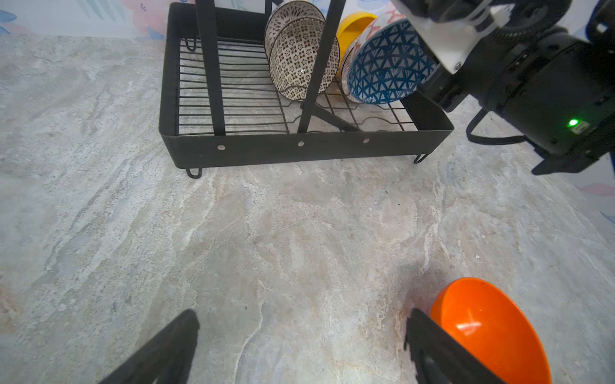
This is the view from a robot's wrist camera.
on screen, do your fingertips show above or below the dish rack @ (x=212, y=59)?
Below
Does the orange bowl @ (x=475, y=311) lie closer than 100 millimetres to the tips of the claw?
Nope
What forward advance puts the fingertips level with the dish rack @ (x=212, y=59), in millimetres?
About 141 millimetres
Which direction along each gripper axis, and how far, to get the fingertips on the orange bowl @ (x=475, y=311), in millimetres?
197 millimetres to the right; 129 millimetres down; 99 millimetres forward
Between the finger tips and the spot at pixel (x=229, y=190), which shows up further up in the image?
The spot at pixel (x=229, y=190)
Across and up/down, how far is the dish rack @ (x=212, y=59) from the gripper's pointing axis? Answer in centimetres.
7.0 centimetres to the left; 10.2 centimetres up
